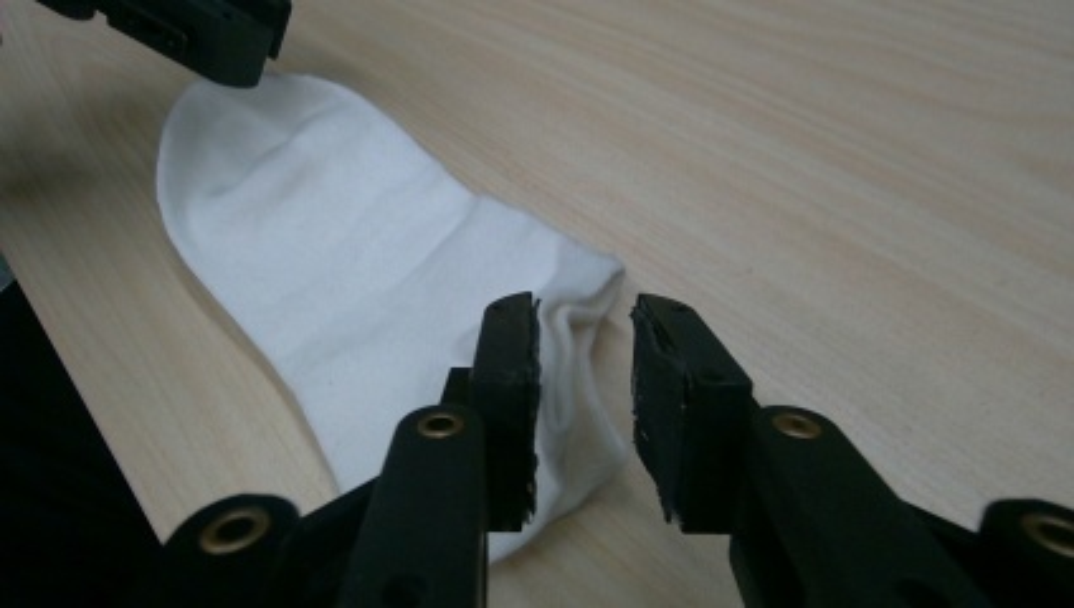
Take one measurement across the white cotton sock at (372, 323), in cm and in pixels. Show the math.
Actual size ≈ 8.7 cm
Edge pixels: (309, 423), (460, 186)
Size in pixels = √((460 − 309)² + (423 − 186)²) = 281 px
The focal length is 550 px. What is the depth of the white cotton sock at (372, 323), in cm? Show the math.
Distance = focal length × actual size ÷ size in pixels = 550 × 8.7 ÷ 281 = 17.0 cm
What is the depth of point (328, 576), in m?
0.060
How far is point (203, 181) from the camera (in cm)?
18.9
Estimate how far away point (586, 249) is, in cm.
15.9
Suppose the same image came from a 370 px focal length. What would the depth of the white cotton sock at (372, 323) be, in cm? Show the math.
Distance = focal length × actual size ÷ size in pixels = 370 × 8.7 ÷ 281 = 11.5 cm
